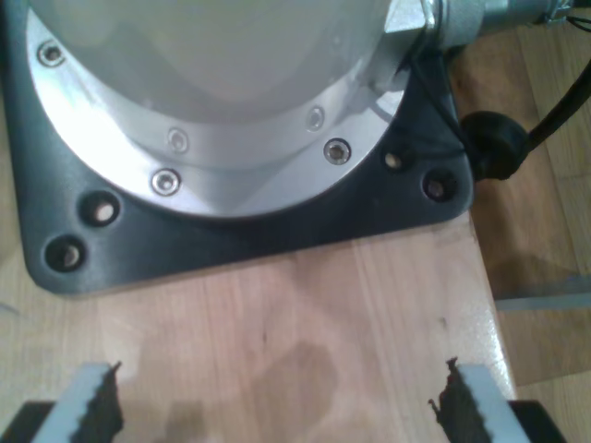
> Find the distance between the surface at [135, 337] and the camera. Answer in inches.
7.0 inches
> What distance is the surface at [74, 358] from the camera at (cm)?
17.5 centimeters
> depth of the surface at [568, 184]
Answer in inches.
37.7 inches
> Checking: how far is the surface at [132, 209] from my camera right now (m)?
0.178 meters
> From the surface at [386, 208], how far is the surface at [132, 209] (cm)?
8.2 centimeters
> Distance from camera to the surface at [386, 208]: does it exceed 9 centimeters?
yes
